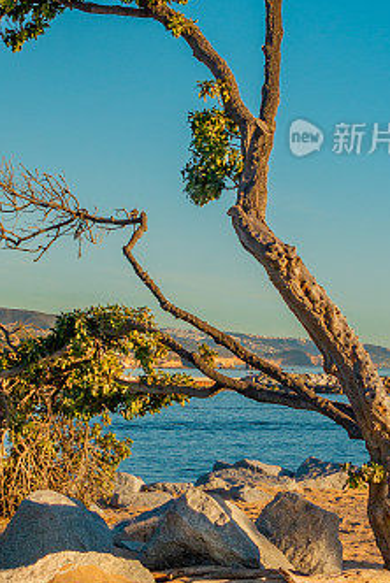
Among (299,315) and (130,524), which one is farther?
(130,524)

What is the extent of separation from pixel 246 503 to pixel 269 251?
45.1 ft

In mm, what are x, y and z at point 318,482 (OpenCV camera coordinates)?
(3587, 5504, 32390)

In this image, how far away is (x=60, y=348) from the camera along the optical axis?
13520mm

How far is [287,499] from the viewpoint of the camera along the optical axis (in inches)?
604

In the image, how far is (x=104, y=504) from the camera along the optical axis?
24705 mm

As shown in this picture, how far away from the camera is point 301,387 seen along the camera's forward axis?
12.9 meters

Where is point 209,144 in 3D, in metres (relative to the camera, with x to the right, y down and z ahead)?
(0.18, -1.75, 12.35)

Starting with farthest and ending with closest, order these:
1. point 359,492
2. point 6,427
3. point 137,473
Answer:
point 137,473, point 359,492, point 6,427

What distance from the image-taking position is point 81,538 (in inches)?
548

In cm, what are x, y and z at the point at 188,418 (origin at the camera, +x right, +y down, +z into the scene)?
(-56, 929, 8011)

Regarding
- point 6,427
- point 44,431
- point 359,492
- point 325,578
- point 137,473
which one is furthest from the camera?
point 137,473

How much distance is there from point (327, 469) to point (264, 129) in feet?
79.0

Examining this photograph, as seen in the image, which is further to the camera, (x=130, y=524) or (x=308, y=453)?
(x=308, y=453)

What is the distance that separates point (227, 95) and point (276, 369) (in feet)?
10.8

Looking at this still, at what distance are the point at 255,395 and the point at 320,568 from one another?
126 inches

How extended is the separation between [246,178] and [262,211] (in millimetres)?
438

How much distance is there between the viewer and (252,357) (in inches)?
514

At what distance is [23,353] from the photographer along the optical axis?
13959mm

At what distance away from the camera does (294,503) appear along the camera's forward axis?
15.4 meters

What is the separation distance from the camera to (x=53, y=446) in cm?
1872

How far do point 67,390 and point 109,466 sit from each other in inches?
230
